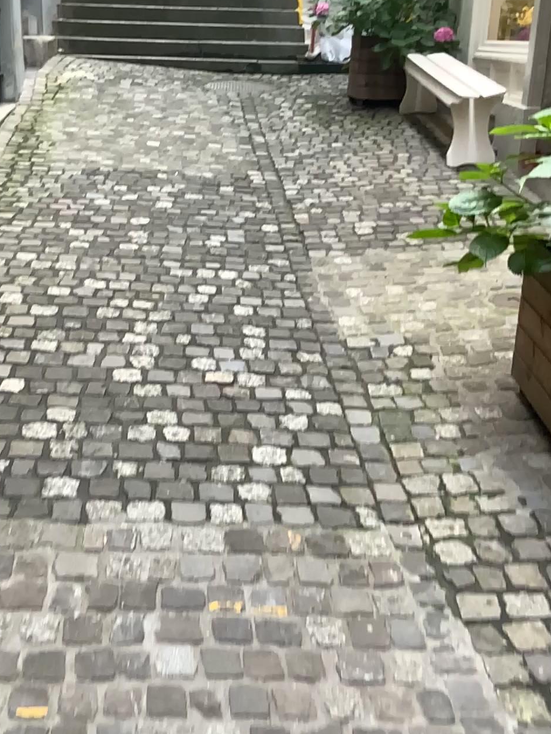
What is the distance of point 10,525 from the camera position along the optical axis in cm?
233

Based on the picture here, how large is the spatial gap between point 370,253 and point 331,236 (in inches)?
12.0

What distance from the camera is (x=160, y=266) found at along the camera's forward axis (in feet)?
13.7

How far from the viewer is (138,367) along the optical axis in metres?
3.26

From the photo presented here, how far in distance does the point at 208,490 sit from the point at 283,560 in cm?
36

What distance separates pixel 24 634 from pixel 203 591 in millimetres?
429

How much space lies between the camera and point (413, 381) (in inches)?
129

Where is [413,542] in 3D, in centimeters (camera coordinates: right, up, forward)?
(36, -46, 244)

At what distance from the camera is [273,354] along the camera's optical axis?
3.45 meters

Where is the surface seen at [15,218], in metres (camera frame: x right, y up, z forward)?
(-1.32, 0.75, 4.65)

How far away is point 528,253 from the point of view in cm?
266

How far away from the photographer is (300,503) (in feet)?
8.44

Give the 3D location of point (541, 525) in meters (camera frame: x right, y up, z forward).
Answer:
(0.71, -0.42, 2.52)

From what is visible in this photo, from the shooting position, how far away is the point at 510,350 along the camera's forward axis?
317 centimetres

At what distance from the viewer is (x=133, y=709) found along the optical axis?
1800 mm
